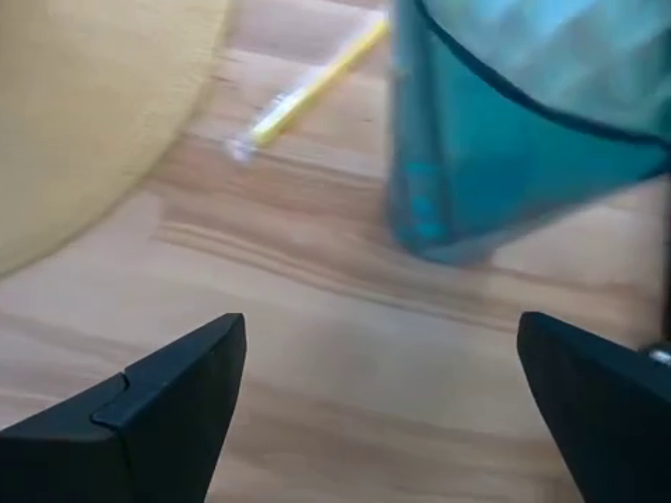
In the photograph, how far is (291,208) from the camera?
0.772 feet

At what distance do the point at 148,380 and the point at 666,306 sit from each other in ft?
0.79

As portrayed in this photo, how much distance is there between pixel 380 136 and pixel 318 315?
10.1 cm

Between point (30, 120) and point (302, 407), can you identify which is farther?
point (30, 120)

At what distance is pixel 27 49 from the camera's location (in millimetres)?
260

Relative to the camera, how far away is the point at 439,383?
0.21m

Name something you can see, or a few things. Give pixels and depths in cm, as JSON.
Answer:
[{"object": "yellow stick", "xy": [308, 88], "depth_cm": 25.1}]

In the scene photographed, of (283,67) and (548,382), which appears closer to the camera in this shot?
(548,382)

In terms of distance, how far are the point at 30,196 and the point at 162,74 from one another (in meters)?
0.10

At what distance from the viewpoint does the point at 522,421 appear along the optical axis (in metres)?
0.21

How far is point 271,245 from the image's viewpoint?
23.1 cm

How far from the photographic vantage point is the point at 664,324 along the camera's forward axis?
8.50 inches

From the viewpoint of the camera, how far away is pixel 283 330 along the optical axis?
0.22 metres

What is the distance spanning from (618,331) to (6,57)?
0.36m

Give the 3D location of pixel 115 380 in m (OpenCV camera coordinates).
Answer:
(-0.035, 0.020, 0.072)

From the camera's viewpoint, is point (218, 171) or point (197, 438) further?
point (218, 171)

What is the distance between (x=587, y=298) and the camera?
0.22 m

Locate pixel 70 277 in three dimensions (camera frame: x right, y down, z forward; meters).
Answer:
(-0.133, 0.013, 0.230)
